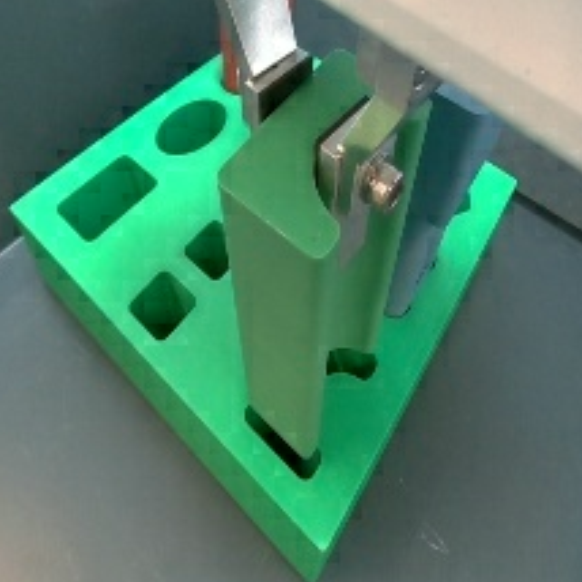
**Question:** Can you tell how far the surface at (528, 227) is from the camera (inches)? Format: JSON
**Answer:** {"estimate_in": 13.4}

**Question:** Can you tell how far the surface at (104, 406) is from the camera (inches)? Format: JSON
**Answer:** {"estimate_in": 9.6}

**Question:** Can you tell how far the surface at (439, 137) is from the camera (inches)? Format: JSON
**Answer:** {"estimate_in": 6.1}

